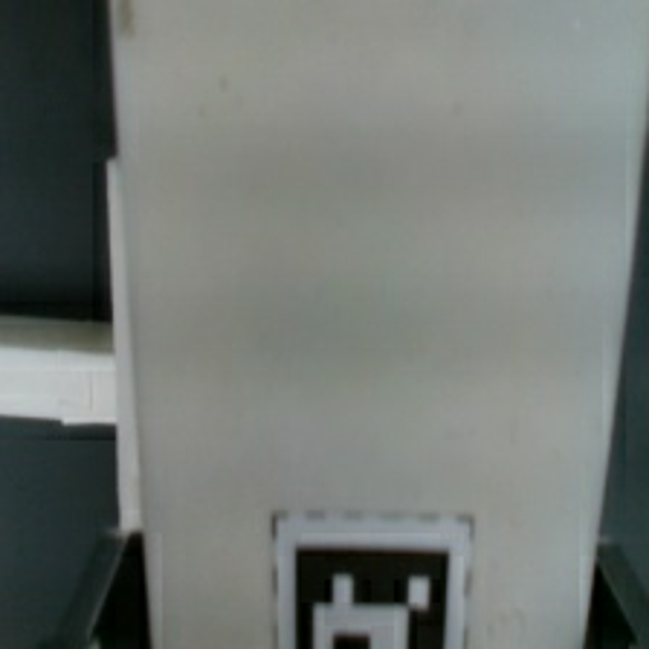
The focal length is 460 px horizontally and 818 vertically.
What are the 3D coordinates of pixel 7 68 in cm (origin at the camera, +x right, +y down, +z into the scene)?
(-16.2, -7.1, 22.9)

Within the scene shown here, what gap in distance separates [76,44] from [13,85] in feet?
0.12

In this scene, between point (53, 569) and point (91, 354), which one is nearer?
point (91, 354)

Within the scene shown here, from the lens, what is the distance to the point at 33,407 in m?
0.23

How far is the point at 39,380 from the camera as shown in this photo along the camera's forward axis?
0.23 meters

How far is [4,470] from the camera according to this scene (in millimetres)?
257

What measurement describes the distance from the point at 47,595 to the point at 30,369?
0.09 metres

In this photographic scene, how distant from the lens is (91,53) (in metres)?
0.23

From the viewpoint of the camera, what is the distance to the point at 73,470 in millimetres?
258

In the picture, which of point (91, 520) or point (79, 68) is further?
point (91, 520)

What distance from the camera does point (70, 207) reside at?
0.24 metres

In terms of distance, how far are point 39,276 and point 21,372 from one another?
0.03 m

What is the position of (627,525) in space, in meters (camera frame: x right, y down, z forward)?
(0.175, 0.068, 0.269)

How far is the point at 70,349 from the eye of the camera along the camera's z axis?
8.97 inches

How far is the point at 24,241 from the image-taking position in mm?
242

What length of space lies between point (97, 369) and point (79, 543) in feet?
0.25

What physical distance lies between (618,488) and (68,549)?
0.32 meters

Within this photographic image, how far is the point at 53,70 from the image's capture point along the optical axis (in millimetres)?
230

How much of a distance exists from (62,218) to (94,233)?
0.02 m

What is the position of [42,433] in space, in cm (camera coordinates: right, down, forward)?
(-15.9, 3.5, 25.4)
